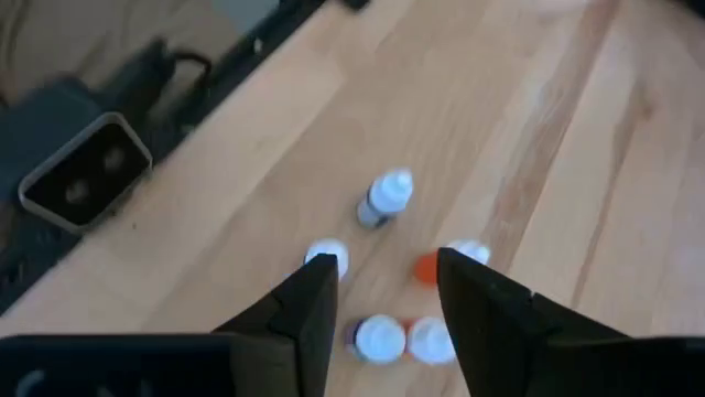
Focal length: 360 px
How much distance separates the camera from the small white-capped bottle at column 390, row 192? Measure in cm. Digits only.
15.6
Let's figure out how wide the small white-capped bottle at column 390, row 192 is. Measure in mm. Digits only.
18
